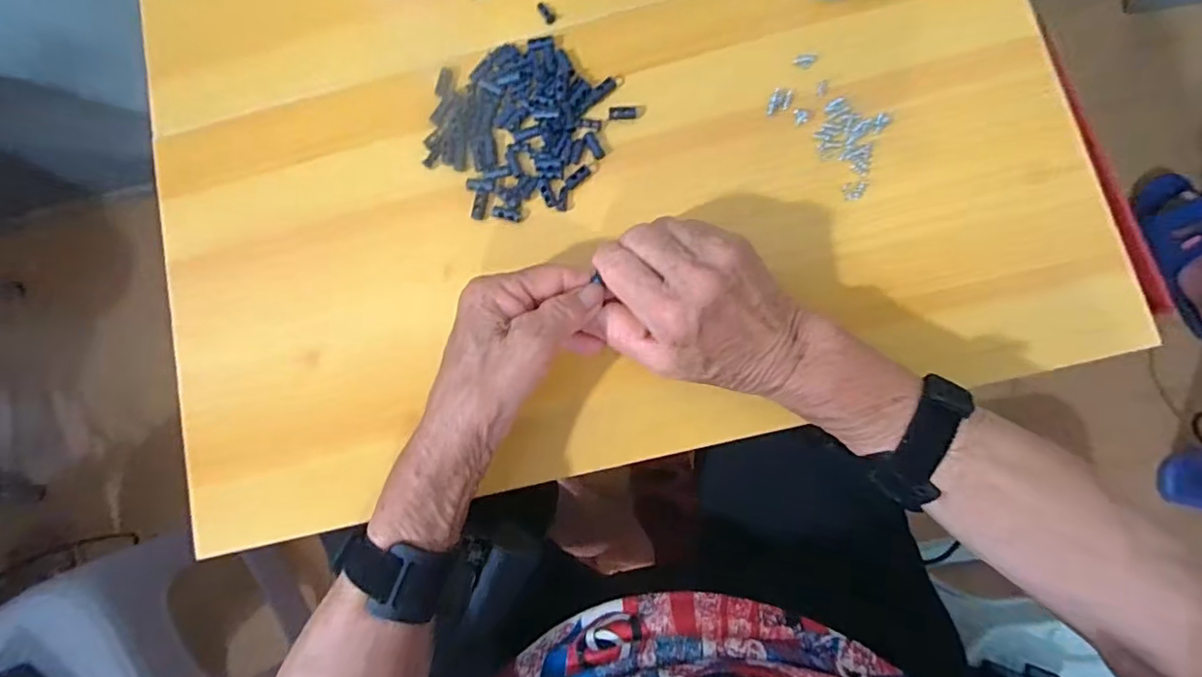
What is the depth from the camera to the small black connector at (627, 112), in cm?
36.9
